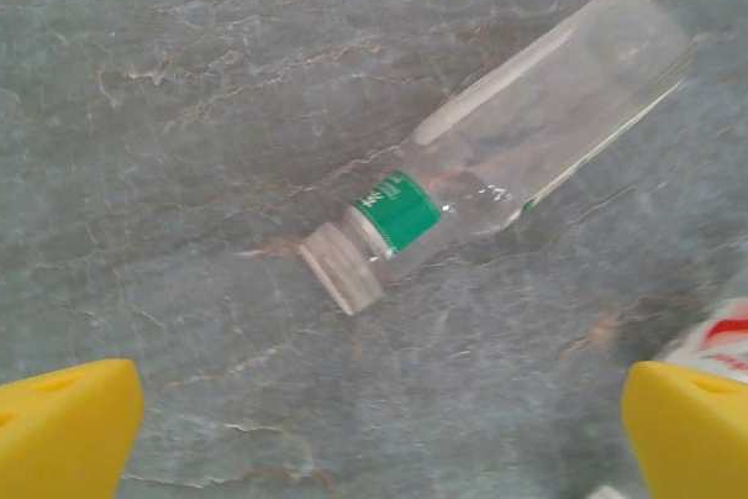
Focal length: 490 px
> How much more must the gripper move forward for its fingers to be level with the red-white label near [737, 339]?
The red-white label near [737, 339]: 8.4 cm.
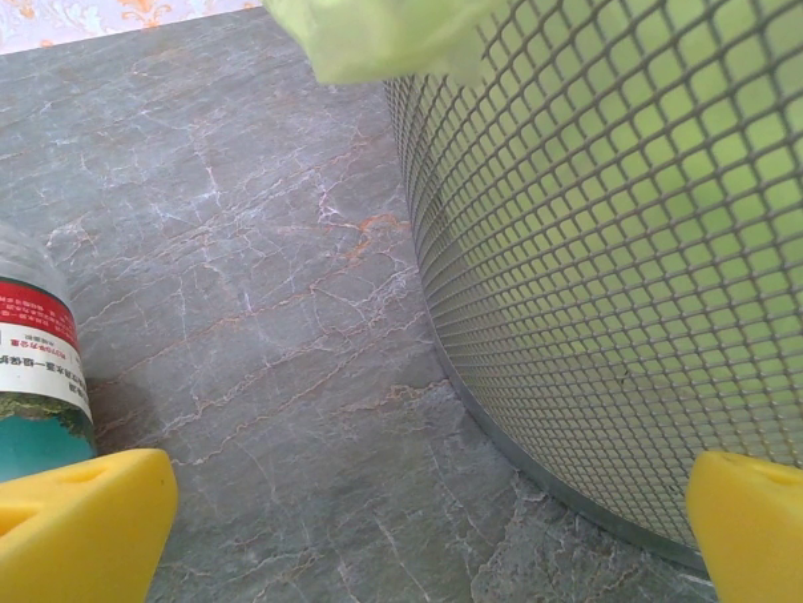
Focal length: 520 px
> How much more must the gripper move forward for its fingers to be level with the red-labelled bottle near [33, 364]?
The red-labelled bottle near [33, 364]: 4.6 cm.
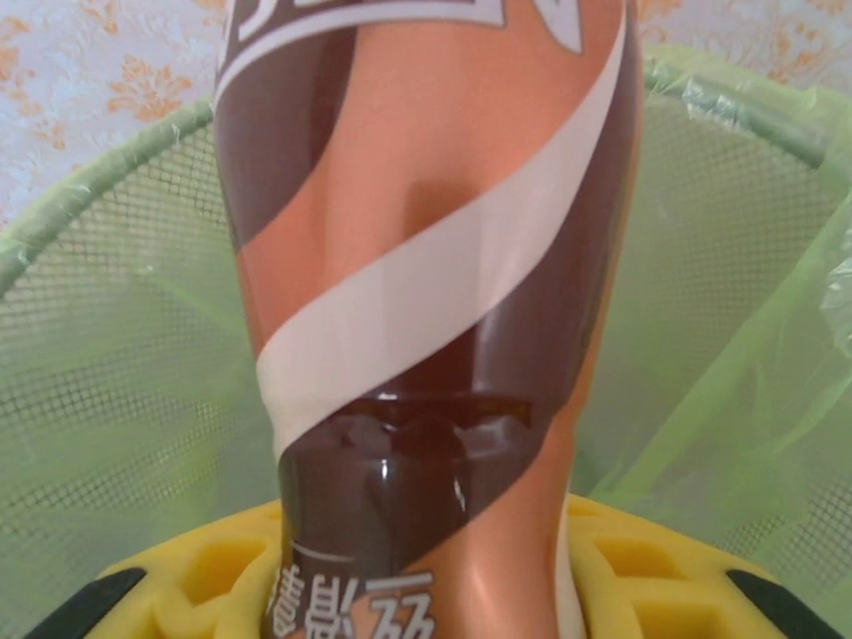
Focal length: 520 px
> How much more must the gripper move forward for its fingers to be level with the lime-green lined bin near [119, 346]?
The lime-green lined bin near [119, 346]: 7.5 cm.
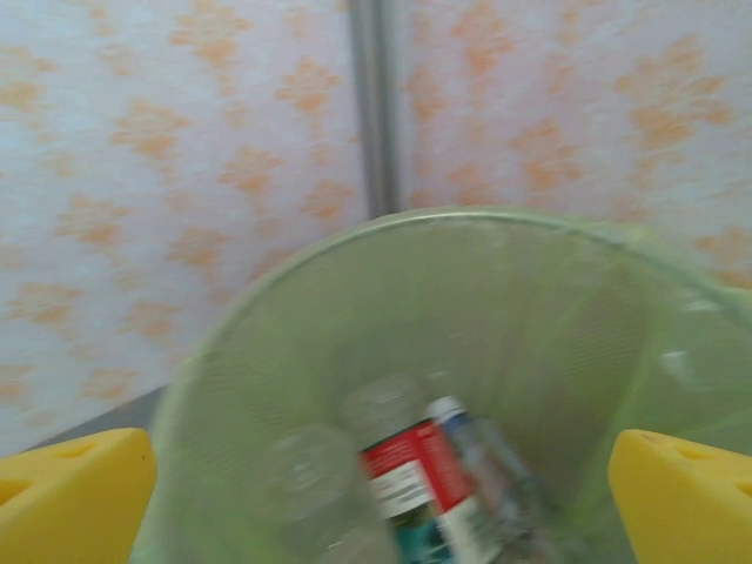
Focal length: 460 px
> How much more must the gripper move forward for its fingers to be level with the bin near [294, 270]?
The bin near [294, 270]: 15.6 cm.
